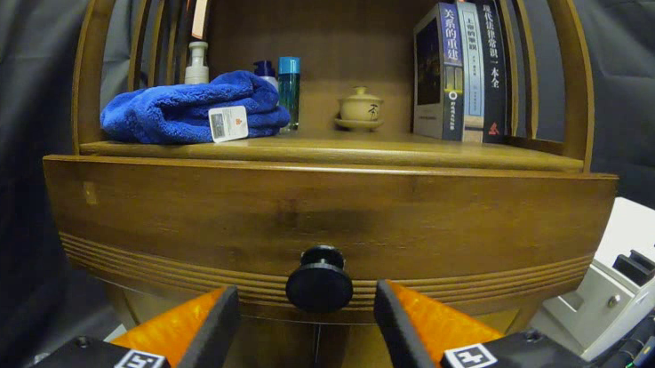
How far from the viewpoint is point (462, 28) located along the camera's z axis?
36.1cm

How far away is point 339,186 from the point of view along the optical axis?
17.4cm

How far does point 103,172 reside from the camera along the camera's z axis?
0.180 metres

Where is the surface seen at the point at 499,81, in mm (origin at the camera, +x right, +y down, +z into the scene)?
(276, -182, 377)

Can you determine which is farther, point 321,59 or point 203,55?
point 321,59

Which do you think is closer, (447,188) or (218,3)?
(447,188)

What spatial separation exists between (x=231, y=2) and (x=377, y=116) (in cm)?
48.0

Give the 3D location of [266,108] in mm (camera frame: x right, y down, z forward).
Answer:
(-71, -101, 324)

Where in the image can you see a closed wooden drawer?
[331,221]

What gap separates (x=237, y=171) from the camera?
173mm

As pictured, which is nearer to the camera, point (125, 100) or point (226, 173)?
point (226, 173)

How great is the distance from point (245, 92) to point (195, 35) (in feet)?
1.218

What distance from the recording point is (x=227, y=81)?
295 mm

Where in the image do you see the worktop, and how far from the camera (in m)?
(353,152), 0.237 m

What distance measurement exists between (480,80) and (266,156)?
14.09 inches

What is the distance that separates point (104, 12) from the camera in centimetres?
22.1

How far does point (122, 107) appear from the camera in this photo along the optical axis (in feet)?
0.771

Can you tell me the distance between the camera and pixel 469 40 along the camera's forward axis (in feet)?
1.199

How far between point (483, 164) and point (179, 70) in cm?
51.9
